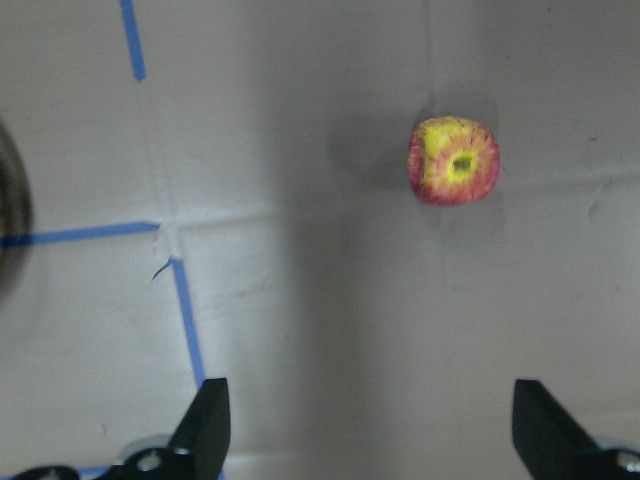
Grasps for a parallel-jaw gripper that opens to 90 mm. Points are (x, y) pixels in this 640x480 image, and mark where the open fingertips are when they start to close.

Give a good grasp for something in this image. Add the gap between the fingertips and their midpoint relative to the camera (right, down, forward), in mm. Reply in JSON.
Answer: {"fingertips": [[442, 214], [457, 108]], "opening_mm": 90, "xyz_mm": [107, -65, 393]}

